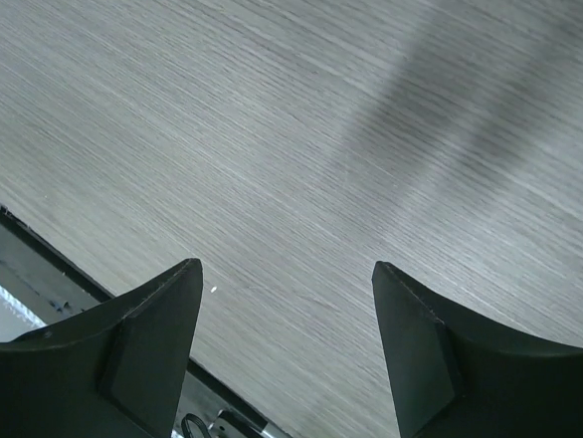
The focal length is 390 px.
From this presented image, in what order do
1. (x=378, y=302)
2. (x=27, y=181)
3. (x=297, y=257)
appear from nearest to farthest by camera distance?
(x=378, y=302)
(x=297, y=257)
(x=27, y=181)

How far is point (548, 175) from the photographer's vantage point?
0.578ft

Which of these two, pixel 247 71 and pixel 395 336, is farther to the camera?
pixel 247 71

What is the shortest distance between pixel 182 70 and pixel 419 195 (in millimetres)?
161

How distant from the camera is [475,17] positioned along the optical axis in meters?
0.165

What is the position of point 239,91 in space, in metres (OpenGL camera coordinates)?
(-0.031, 0.075, -0.229)

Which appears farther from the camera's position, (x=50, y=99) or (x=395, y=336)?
(x=50, y=99)

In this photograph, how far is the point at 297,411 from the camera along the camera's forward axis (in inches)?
12.86

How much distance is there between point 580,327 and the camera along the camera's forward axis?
196 mm

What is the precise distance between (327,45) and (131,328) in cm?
16.6

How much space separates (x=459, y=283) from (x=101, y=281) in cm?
32.6

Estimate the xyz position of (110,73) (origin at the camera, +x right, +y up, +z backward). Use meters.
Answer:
(-0.125, 0.101, -0.268)

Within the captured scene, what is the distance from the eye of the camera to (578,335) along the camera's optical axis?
0.652ft

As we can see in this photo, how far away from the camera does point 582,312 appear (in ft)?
0.634

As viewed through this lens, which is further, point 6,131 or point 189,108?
point 6,131

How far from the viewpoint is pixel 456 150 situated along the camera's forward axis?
18.9 centimetres

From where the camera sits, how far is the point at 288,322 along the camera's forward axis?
0.948 ft

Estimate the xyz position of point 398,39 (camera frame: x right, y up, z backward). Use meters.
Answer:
(0.050, 0.084, -0.181)

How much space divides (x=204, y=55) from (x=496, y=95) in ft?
0.525

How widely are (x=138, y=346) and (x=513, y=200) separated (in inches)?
6.98

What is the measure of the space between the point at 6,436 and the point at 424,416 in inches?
3.26

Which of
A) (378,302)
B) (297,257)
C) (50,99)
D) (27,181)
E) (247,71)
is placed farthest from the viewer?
(27,181)

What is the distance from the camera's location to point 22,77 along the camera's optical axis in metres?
0.311
